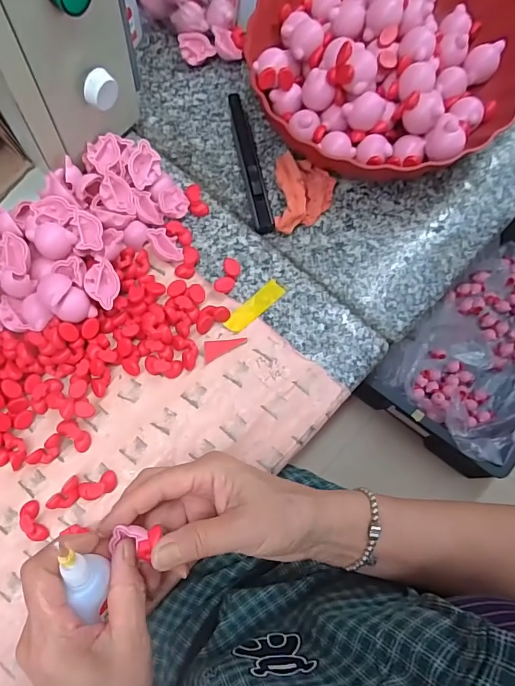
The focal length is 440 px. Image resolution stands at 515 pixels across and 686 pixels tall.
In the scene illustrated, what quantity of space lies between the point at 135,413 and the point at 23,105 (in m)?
0.242

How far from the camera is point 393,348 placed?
109.9 centimetres

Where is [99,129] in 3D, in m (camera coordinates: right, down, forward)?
(-0.144, -0.187, 0.407)

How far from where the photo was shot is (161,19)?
1.633ft

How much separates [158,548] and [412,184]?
0.399 metres

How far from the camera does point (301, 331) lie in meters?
0.394

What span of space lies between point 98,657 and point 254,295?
29.7cm

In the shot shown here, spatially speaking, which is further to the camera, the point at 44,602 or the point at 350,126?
the point at 350,126

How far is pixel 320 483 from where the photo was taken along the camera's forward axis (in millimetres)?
484

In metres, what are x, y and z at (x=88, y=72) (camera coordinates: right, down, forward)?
(-0.135, -0.207, 0.361)

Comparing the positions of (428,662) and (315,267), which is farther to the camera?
(315,267)

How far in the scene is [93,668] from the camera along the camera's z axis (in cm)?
20.8

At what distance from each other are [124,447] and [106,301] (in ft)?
0.390

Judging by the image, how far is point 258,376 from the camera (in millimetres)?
370

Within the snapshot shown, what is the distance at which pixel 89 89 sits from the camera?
358mm

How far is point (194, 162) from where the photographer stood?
0.454 metres

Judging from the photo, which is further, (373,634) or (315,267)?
(315,267)

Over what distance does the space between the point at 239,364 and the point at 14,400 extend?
0.187 m

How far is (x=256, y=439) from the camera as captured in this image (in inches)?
13.98

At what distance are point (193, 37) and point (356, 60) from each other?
0.178m

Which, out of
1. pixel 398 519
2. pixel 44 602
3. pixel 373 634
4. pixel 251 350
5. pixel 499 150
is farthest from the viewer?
pixel 499 150

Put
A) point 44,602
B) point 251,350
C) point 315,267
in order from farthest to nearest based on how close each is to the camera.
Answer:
point 315,267 → point 251,350 → point 44,602

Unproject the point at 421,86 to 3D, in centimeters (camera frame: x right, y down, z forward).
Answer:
(13.6, -21.6, 44.4)
